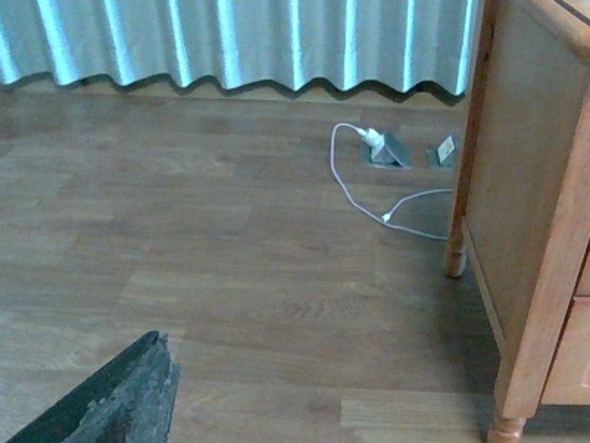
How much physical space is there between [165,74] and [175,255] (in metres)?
0.860

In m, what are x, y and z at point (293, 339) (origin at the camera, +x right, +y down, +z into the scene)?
(-0.001, 0.178, 0.887)

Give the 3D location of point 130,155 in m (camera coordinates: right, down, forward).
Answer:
(-0.386, -0.155, 1.433)

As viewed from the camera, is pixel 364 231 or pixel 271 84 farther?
pixel 271 84

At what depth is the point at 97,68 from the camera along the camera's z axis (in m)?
1.746

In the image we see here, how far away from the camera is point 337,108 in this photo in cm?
167.5

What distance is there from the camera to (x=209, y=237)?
3.691 feet

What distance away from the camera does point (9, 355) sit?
0.885 metres

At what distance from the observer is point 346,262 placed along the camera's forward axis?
1.044 meters

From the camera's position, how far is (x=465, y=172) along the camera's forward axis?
0.869 metres

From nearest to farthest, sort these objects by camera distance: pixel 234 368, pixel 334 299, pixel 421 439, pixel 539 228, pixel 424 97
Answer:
pixel 539 228
pixel 421 439
pixel 234 368
pixel 334 299
pixel 424 97

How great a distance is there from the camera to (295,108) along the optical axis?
1.676 m

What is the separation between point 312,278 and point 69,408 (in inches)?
36.70

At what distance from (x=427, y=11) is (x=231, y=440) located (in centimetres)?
126.9

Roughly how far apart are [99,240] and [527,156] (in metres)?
0.828

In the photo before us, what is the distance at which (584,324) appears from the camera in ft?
1.758

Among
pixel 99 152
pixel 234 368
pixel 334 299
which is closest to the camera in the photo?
pixel 234 368

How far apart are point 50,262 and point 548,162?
2.898ft

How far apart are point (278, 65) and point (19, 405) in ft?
3.835

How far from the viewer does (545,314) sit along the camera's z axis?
0.530 metres

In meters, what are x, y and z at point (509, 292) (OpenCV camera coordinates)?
(0.233, 0.077, 0.616)

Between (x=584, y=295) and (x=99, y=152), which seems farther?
(x=99, y=152)
